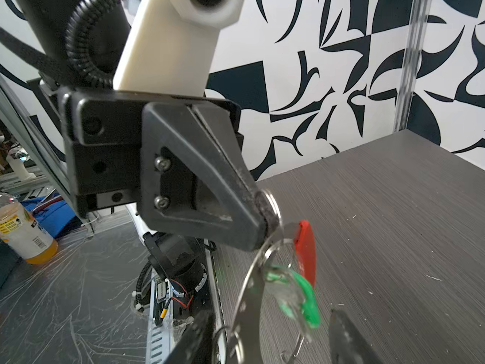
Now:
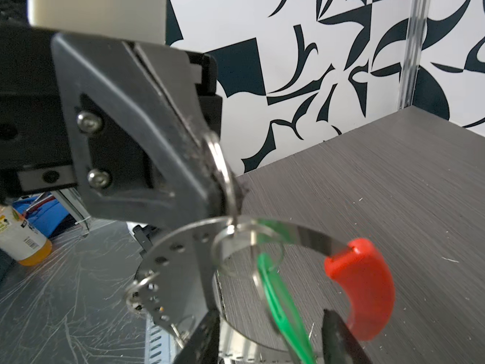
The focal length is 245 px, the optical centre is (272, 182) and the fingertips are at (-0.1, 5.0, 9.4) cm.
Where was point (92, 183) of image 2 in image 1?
[157, 205]
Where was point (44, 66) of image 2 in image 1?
[135, 125]
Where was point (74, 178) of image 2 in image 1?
[134, 199]
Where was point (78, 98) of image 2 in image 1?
[159, 149]
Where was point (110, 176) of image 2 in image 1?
[169, 200]
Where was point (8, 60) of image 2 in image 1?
[115, 123]
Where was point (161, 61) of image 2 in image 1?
[212, 120]
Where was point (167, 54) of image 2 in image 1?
[215, 114]
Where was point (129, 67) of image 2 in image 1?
[196, 129]
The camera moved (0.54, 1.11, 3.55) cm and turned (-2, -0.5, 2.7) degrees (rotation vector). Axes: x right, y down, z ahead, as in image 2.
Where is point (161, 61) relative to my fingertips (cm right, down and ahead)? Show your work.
In image 1: (212, 120)
Lens distortion: small
With the camera's turn undone = (212, 120) rotated by (2, 0.5, -2.7) degrees = (211, 114)
Parallax in y = 114 - 61 = 53 px
Pixels from centre = 114 - 182 = -68 px
Depth = (focal length * move down - pixels from centre * move ahead) / parallax = (245 * 1.11 - (-68) * 3.55) / 53 = (271.95 - (-241.4)) / 53 = 513.35 / 53 = 9.7 cm
Right of the camera: about -4.4 cm
Down from the camera: about -4.5 cm
Offset = (right, down, depth) - fingertips = (-4.4, -4.5, 9.7) - (-0.1, 5.0, 9.4) = (-4.3, -9.5, 0.3) cm
If I closed now, would that point be between the fingertips? no
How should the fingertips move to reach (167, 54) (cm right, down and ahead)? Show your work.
In image 1: (215, 114)
Lens distortion: small
With the camera's turn undone = (215, 114) rotated by (2, 0.5, -2.7) degrees = (213, 108)
Parallax in y = 108 - 54 = 54 px
Pixels from centre = 108 - 182 = -74 px
Depth = (focal length * move down - pixels from centre * move ahead) / parallax = (245 * 1.11 - (-74) * 3.55) / 54 = (271.95 - (-262.7)) / 54 = 534.65 / 54 = 9.9 cm
Right of the camera: about -4.2 cm
Down from the camera: about -4.8 cm
Offset = (right, down, depth) - fingertips = (-4.2, -4.8, 9.9) - (-0.1, 5.0, 9.4) = (-4.1, -9.8, 0.5) cm
If I closed now, would that point be between the fingertips? no
